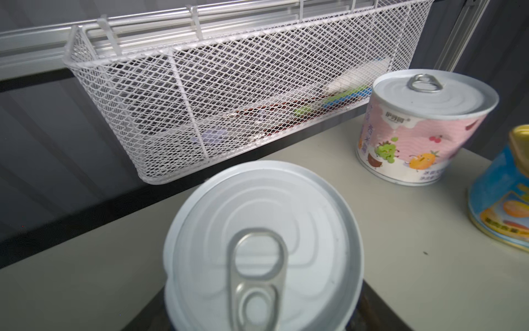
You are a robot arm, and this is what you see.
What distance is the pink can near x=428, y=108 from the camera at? Roughly 13.0 cm from the viewpoint.
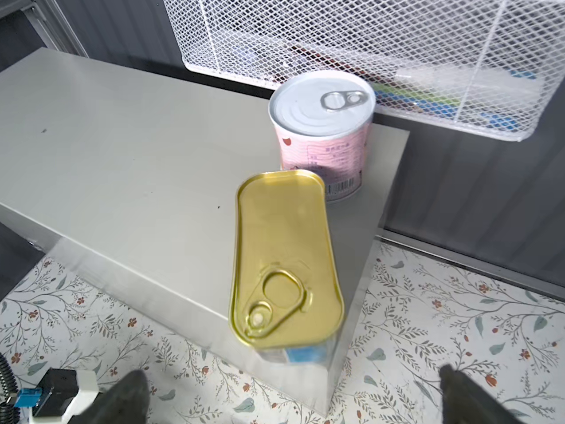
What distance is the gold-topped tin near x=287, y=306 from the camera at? Roughly 14.3 cm from the viewpoint.
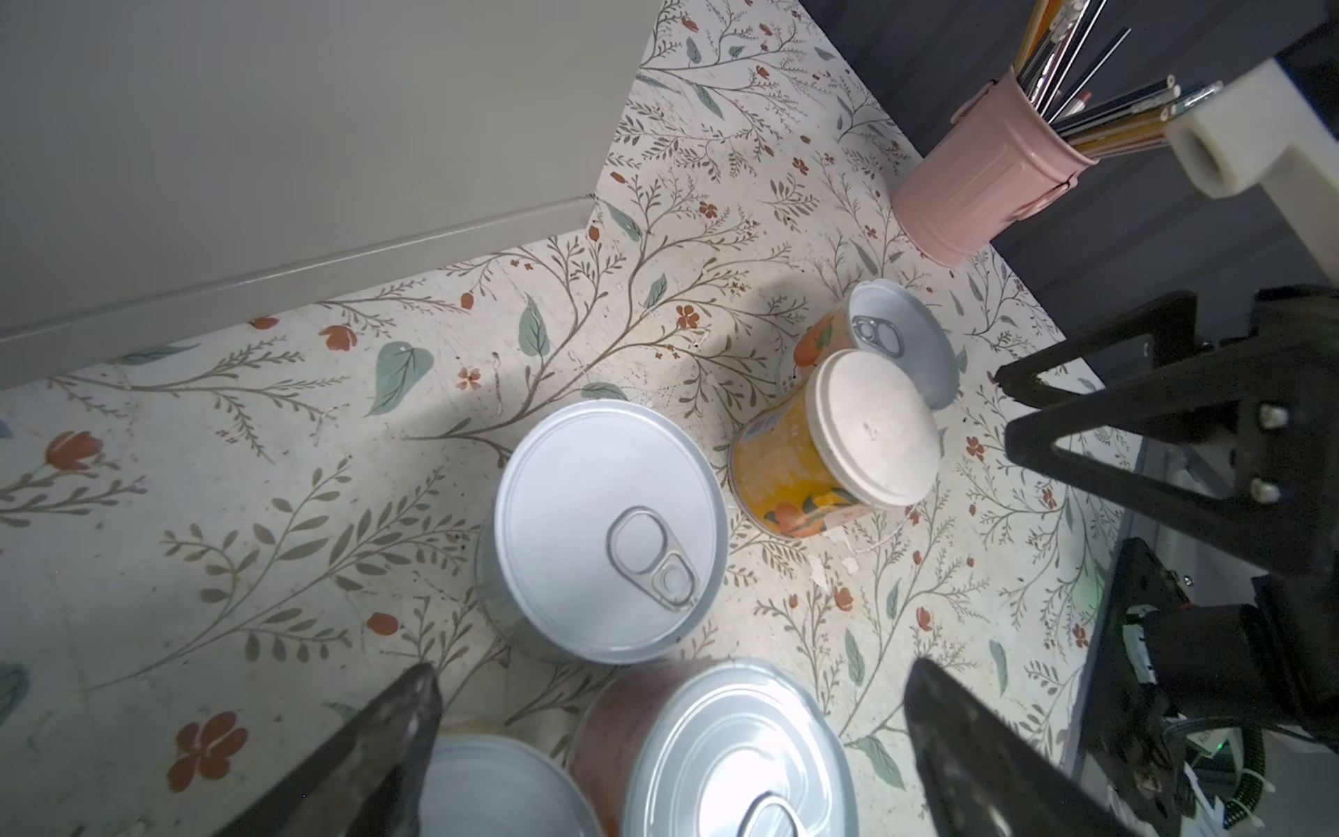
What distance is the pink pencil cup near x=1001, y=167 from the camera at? Roughly 35.9 cm from the viewpoint.
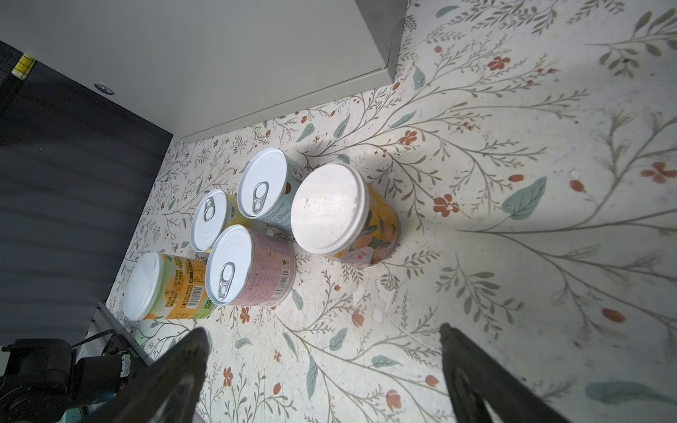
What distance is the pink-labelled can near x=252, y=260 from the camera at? Roughly 21.8 cm from the viewpoint.
